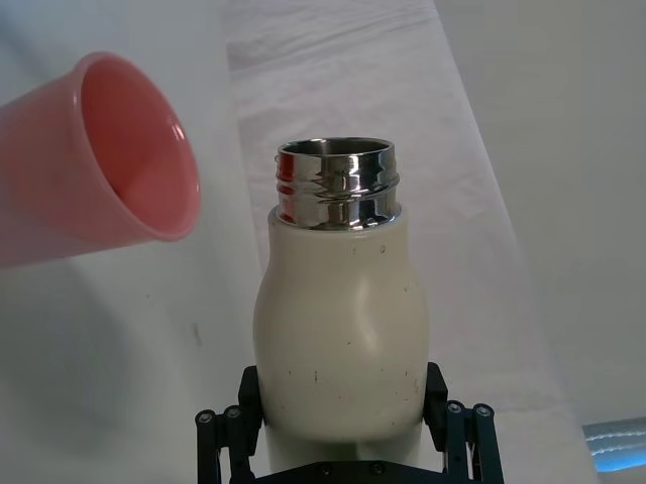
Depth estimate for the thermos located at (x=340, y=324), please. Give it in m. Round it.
0.13 m

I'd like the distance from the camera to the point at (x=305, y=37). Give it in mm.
605 mm

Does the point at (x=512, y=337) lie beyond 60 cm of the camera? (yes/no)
no

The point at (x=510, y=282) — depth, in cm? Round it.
47 cm

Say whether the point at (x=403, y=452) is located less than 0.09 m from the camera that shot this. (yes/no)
no

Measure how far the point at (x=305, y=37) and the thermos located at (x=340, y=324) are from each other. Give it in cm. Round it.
59 cm

